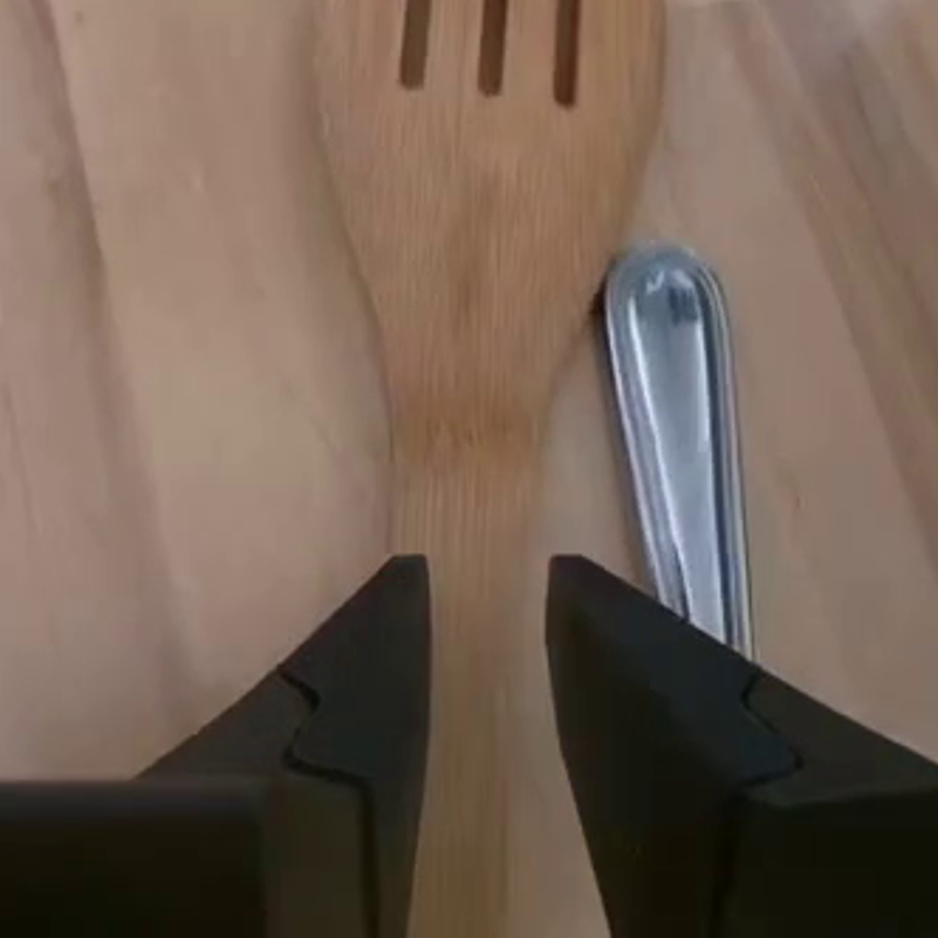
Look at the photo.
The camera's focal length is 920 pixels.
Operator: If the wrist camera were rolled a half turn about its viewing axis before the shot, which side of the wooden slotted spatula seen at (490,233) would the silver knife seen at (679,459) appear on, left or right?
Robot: Left
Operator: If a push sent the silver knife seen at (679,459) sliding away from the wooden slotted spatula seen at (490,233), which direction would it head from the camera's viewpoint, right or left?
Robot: Right
